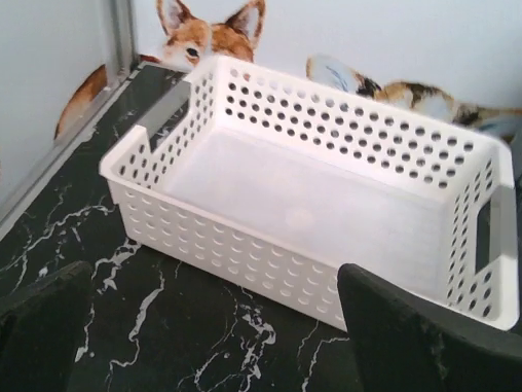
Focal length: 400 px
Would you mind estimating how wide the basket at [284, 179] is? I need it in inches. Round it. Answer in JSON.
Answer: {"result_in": 12}
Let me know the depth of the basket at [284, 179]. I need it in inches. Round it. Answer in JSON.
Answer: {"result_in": 17}
